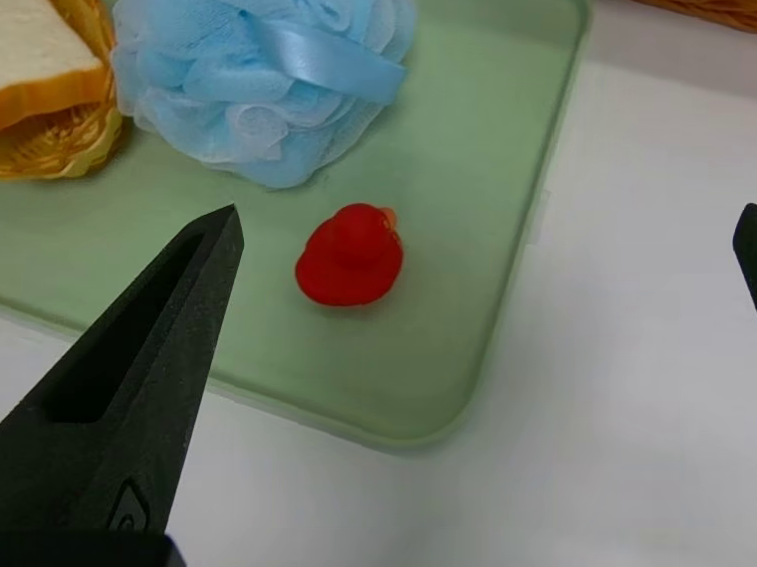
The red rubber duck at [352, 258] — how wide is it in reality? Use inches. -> 1.8 in
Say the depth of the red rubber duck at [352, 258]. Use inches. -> 11.1 in
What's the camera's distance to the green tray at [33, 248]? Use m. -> 0.337 m
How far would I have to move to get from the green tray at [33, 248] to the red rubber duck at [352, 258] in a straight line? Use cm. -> 18.4 cm
